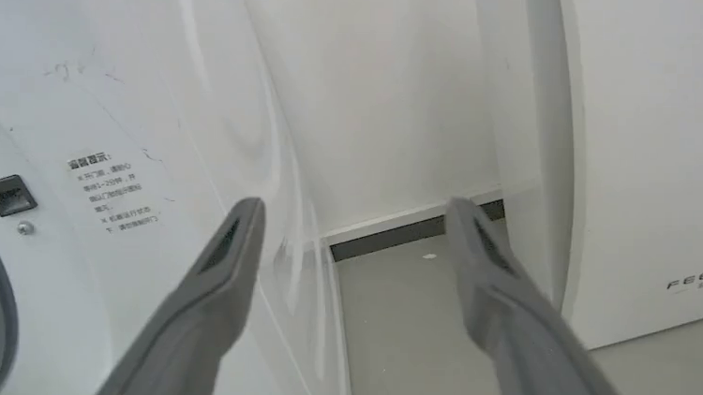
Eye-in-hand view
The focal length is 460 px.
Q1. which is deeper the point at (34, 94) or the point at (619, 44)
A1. point at (619, 44)

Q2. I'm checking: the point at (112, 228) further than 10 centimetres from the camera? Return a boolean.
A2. true

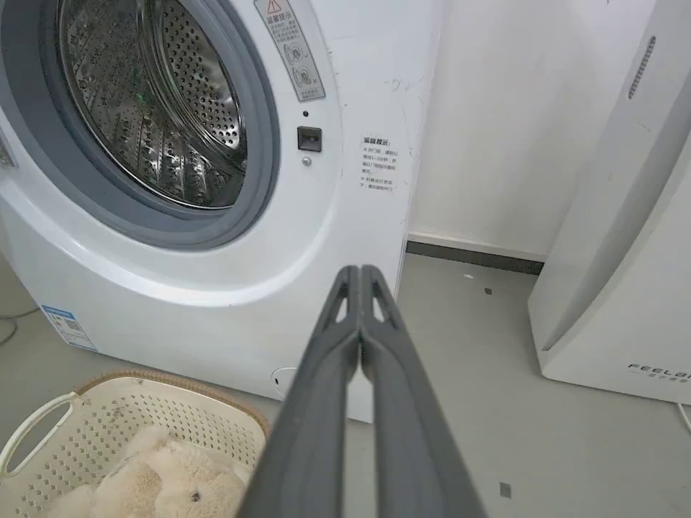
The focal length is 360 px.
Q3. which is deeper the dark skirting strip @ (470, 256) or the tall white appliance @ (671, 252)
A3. dark skirting strip

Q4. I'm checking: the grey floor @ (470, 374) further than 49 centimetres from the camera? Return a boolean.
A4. true

